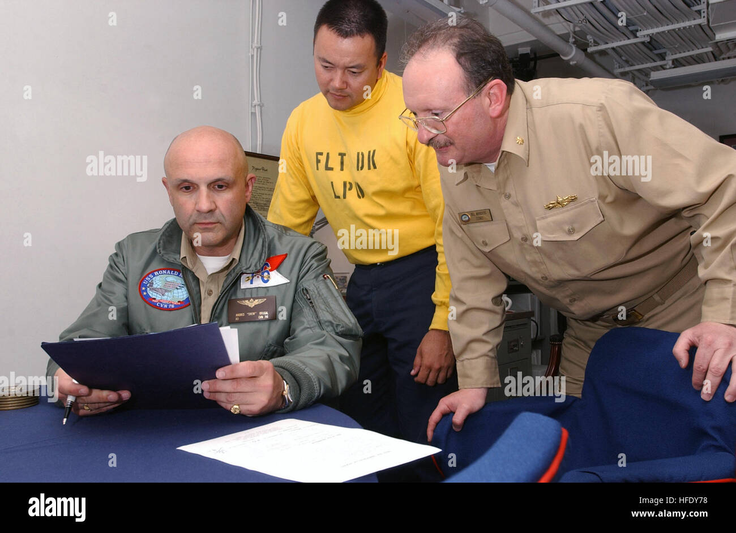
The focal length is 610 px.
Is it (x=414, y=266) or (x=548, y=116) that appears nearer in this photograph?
(x=548, y=116)

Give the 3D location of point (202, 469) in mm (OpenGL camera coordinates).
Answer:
(-232, -286, -863)

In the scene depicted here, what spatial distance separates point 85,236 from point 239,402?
1405mm

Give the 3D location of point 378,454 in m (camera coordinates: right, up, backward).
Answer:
(0.01, -0.27, -0.87)

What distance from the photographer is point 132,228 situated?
95.9 inches

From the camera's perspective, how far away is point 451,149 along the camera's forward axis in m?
1.54

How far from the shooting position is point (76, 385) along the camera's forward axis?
122 centimetres

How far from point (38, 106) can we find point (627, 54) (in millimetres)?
4183

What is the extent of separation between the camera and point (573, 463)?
3.91ft

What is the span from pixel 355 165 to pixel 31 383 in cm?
125

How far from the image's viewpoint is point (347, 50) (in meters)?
1.94

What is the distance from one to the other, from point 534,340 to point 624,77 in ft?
8.86

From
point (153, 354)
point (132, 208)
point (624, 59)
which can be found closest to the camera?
point (153, 354)

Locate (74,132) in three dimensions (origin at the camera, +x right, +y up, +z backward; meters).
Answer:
(-1.06, 0.48, -2.22)

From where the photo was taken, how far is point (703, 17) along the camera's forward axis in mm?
3900

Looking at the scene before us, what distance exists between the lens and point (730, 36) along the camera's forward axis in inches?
155

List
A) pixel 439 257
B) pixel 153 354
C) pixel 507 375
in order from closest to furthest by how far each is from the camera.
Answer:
pixel 153 354
pixel 439 257
pixel 507 375

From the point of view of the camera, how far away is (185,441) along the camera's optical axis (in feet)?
3.36

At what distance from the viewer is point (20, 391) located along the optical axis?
1.38m

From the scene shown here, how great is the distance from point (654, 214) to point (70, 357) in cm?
135

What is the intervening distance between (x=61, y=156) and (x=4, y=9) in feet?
1.62
